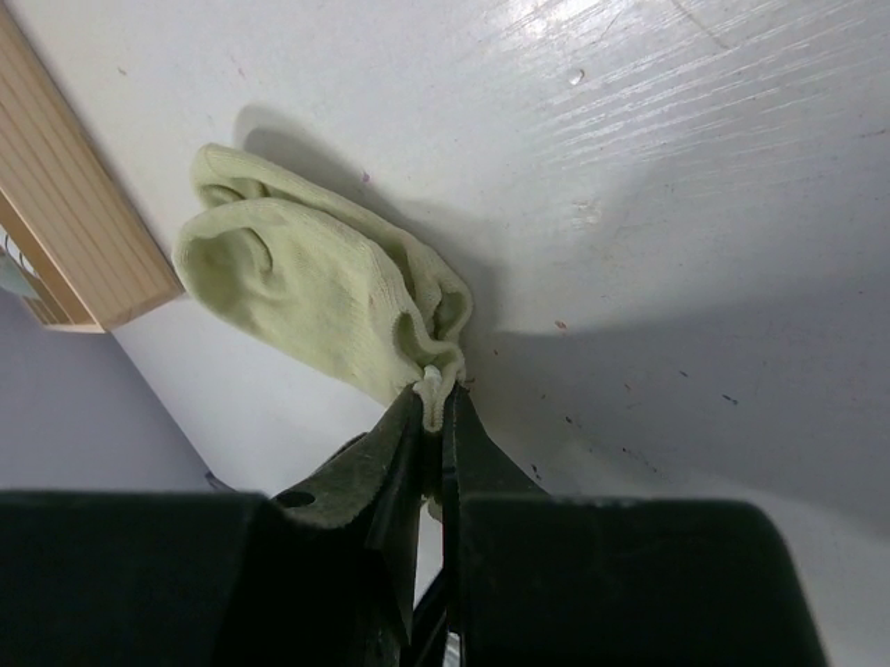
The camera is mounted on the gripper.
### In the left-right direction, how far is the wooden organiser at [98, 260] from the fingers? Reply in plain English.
Estimate: 7.6 inches to the left.

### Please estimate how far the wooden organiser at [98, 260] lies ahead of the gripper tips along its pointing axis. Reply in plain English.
Still 5.4 inches.

